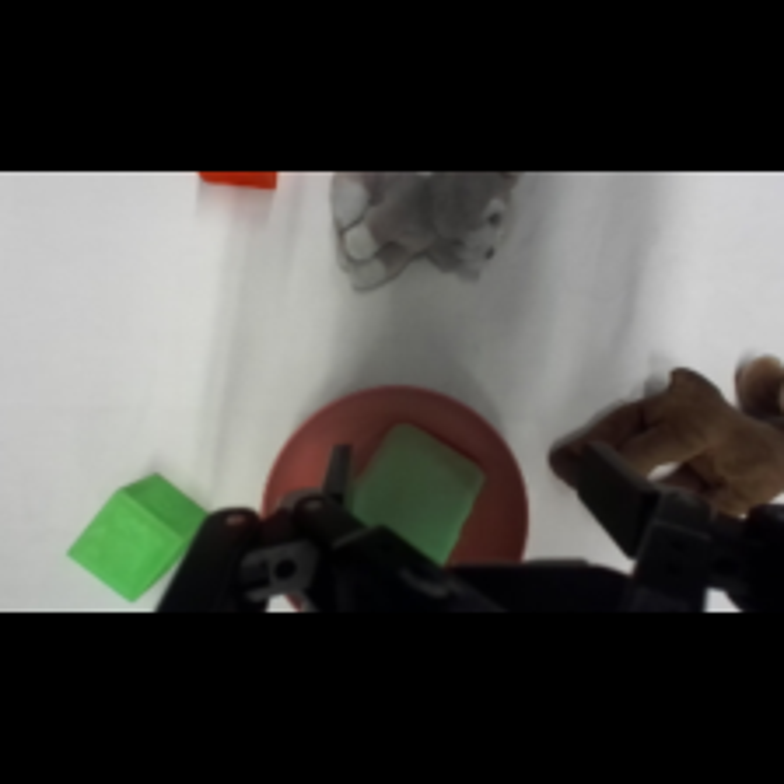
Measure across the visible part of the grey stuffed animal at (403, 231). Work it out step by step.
True span ≈ 10.5 cm
Endpoints: (341, 231), (502, 231)
Span in pixels = 502 − 341 = 161 px
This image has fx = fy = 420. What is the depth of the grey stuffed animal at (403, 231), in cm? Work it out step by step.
Distance = focal length × true span ÷ span in pixels = 420 × 10.5 ÷ 161 = 27.4 cm
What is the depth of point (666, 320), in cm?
33.9
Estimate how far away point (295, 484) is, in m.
0.296
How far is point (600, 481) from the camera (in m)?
0.136
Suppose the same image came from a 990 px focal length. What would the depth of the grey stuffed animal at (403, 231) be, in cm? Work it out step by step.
Distance = focal length × true span ÷ span in pixels = 990 × 10.5 ÷ 161 = 64.6 cm
